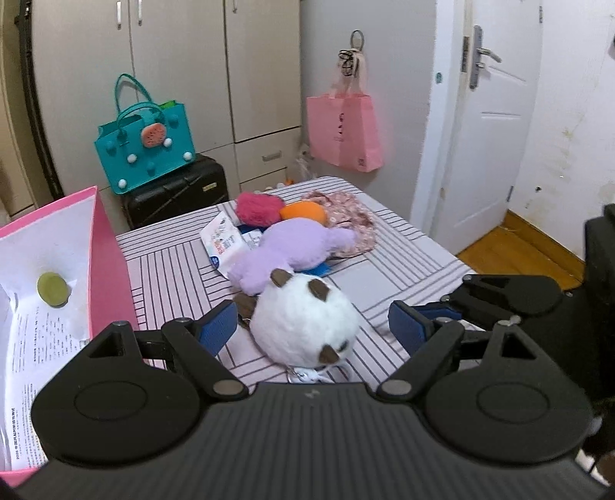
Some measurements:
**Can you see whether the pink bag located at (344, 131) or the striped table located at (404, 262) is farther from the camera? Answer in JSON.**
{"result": "pink bag"}

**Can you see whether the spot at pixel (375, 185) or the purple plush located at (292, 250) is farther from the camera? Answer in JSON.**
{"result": "spot at pixel (375, 185)"}

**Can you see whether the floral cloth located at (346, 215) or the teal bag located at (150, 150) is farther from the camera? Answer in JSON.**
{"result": "teal bag"}

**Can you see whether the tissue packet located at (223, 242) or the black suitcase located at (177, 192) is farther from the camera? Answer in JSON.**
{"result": "black suitcase"}

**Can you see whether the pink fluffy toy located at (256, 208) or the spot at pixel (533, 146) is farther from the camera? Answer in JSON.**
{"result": "spot at pixel (533, 146)"}

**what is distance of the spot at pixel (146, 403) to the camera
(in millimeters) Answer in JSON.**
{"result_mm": 47}

